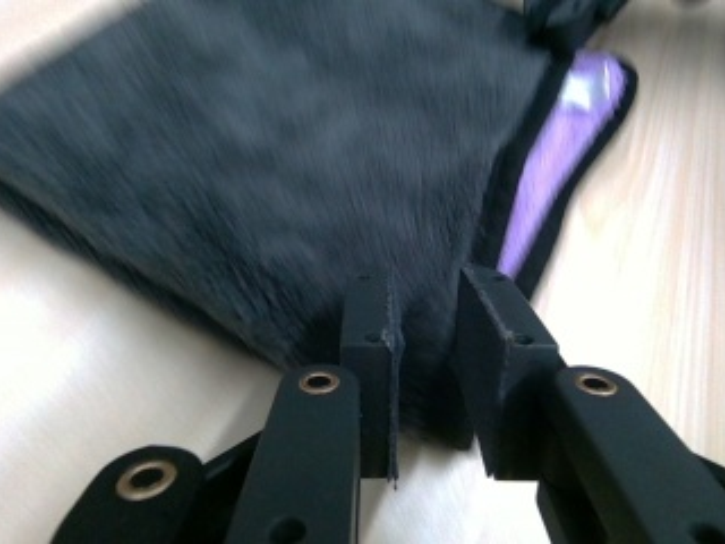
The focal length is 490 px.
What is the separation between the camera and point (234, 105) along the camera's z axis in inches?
6.46

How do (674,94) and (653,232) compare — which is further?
(674,94)

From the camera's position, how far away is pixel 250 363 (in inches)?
5.14

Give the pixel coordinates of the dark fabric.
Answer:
[277, 171]

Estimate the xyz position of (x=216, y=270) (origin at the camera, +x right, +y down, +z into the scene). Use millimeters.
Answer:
(-30, 0, 103)

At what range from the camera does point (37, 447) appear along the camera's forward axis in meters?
0.111

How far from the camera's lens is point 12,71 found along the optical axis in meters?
0.167

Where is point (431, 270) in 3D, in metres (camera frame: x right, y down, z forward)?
(0.018, 0.000, 0.130)

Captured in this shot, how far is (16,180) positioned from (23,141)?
0.051ft

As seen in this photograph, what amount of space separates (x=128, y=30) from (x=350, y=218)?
0.361 ft

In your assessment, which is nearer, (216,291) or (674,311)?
(216,291)

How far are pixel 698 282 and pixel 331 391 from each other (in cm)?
17.4

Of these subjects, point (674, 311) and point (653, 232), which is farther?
point (653, 232)

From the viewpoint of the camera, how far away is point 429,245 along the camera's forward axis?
5.45 inches

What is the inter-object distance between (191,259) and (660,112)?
0.243 meters

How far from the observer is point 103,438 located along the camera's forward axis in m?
0.114

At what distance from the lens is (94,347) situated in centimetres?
12.4

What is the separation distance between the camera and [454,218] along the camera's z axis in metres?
0.149
